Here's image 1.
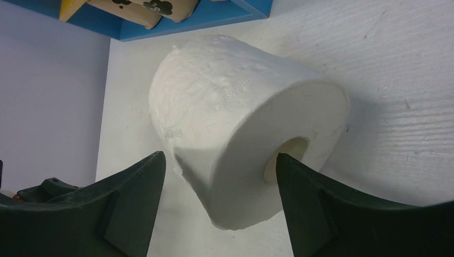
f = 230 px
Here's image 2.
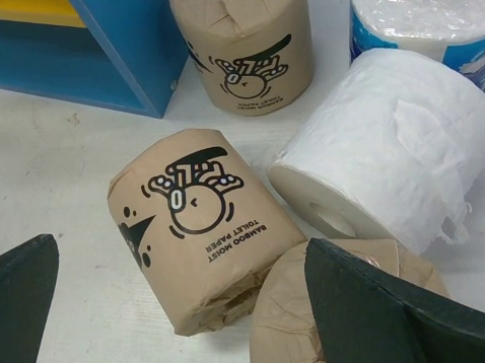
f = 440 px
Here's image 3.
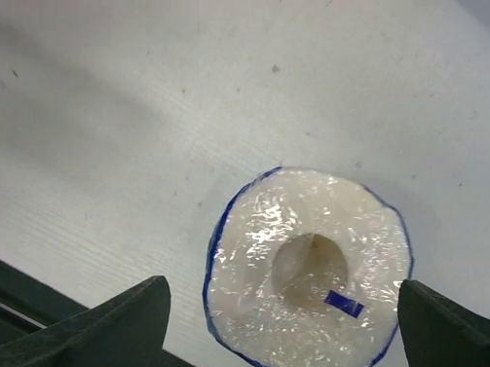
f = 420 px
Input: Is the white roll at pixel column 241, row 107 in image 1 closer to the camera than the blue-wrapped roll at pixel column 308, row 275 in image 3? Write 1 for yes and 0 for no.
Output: 1
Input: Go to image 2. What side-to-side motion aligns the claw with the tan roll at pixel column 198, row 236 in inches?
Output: 0.4 inches right
